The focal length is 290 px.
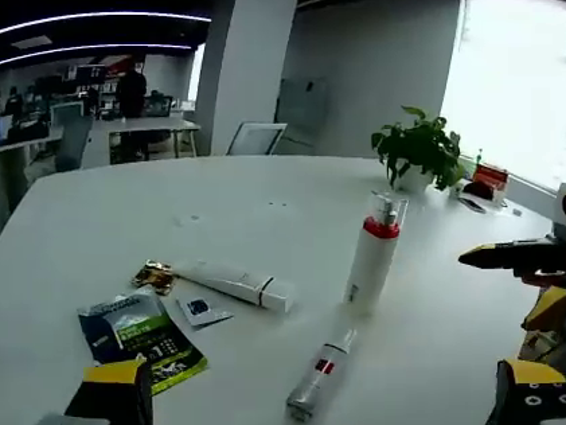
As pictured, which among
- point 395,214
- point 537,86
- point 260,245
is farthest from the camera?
point 537,86

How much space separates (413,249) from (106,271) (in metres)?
0.592

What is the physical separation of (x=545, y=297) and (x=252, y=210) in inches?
23.25

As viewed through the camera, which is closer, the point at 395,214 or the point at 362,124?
the point at 395,214

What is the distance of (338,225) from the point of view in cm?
63.7

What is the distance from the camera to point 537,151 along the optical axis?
1587 mm

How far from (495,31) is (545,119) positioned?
94.6 cm

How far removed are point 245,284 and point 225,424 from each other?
0.605 ft

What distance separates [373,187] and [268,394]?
35.58 inches

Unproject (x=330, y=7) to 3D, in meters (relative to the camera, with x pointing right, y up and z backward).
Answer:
(0.500, 2.778, -3.061)

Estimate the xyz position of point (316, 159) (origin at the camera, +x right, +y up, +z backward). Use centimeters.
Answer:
(16.0, 26.2, -137.4)

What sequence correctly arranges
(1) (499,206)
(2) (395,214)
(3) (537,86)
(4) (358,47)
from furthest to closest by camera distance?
(4) (358,47), (3) (537,86), (1) (499,206), (2) (395,214)

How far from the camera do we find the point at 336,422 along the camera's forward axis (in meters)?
0.204

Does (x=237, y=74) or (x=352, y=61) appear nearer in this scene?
(x=237, y=74)

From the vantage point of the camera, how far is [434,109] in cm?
226.6

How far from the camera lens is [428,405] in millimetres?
215

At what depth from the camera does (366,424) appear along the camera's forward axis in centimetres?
20.1

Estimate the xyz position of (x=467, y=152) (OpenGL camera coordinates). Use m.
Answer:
(1.622, 0.579, -2.124)

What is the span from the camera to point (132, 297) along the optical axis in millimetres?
328

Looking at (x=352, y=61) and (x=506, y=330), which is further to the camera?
(x=352, y=61)

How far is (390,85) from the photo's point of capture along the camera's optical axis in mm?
2593

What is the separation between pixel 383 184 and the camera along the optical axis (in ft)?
3.615

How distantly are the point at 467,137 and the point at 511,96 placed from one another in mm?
603
